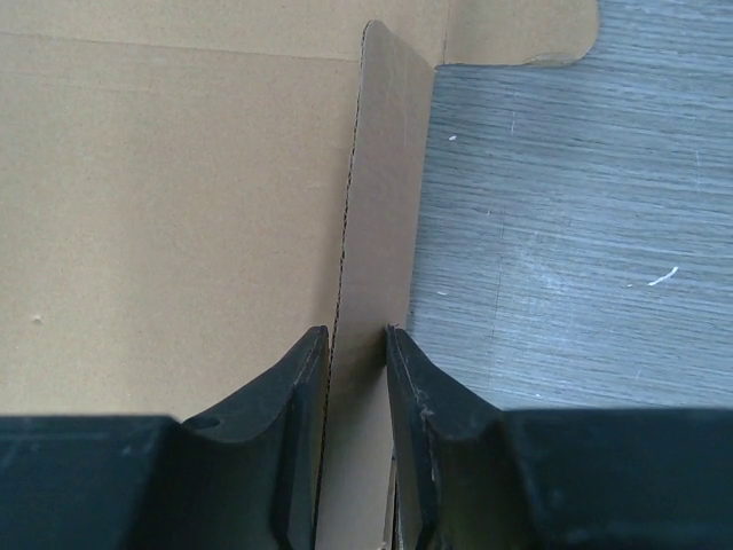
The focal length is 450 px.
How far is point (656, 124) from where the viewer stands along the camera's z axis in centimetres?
16.4

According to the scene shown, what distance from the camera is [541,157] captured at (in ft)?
0.569

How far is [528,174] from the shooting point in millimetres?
176

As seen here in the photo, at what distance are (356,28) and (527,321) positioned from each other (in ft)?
0.448

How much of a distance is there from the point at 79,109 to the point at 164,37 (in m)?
0.049

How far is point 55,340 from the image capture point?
21.4 centimetres

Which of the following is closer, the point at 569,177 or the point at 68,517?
the point at 68,517

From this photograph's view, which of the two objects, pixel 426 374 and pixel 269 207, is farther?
pixel 269 207

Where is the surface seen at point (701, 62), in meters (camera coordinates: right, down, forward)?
(0.120, -0.077, 0.157)

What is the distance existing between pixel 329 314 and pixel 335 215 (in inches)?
1.65

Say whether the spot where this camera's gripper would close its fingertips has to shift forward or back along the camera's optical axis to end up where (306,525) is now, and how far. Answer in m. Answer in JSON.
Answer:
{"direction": "back", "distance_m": 0.056}

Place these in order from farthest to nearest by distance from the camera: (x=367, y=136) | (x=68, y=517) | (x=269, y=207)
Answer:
(x=269, y=207), (x=367, y=136), (x=68, y=517)

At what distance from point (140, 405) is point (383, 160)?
0.527 feet

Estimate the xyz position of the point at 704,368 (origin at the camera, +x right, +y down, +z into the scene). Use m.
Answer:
(0.146, 0.037, 0.188)

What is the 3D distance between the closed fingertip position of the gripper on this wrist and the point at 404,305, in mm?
41

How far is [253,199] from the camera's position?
18.6 centimetres

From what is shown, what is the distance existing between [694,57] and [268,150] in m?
0.159

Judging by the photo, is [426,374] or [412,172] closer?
[426,374]

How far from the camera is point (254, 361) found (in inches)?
7.88

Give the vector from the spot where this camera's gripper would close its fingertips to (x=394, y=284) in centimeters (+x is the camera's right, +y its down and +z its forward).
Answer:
(1.5, -1.6, 2.6)

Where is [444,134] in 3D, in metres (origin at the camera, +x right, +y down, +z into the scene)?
(0.033, -0.057, 0.176)

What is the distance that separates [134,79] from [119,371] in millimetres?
130

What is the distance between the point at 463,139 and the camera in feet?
0.575

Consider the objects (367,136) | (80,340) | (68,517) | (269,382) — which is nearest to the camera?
(68,517)

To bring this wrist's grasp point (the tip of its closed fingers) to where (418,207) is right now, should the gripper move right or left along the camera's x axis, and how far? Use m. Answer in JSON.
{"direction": "right", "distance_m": 0.026}

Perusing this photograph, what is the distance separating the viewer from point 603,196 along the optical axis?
17.4cm

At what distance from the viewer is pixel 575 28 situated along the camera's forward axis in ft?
0.522
